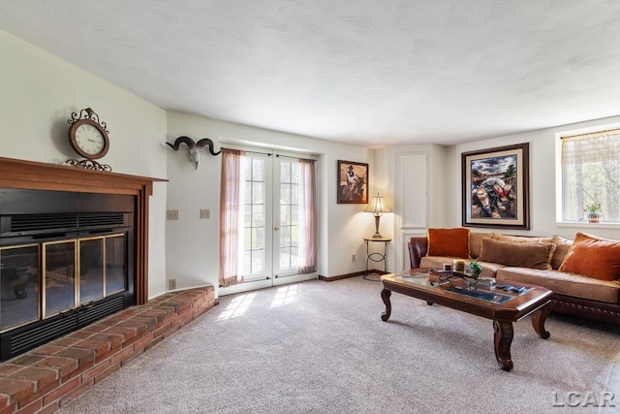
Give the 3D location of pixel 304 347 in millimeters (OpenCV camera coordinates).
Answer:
(-46, 1214, 2432)

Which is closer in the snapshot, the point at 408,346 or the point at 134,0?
the point at 134,0

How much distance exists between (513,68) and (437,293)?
1937 mm

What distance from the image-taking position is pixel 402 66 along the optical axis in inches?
86.0

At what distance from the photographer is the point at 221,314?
3.16 meters

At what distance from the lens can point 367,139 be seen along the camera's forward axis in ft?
15.0

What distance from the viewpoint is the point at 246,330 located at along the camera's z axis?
109 inches

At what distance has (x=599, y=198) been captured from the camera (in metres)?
3.63

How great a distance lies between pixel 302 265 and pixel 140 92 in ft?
10.5

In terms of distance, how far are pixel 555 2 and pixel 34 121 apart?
10.9 feet

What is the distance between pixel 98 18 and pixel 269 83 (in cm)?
123

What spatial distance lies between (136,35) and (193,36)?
1.20ft

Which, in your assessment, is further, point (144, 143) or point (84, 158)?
point (144, 143)

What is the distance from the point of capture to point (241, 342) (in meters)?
2.51

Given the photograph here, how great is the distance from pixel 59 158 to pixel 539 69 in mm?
3792

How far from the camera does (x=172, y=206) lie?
128 inches

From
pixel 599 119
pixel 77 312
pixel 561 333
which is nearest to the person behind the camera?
pixel 77 312

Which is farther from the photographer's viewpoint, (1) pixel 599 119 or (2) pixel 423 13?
(1) pixel 599 119

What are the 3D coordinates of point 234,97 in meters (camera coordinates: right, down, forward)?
(-0.75, -1.10, 2.82)

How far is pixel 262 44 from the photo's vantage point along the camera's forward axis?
6.21 ft

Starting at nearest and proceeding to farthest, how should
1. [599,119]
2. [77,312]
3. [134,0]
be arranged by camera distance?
[134,0]
[77,312]
[599,119]

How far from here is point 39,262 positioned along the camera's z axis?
197 cm

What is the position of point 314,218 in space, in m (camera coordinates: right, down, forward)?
(0.07, 0.20, 4.74)
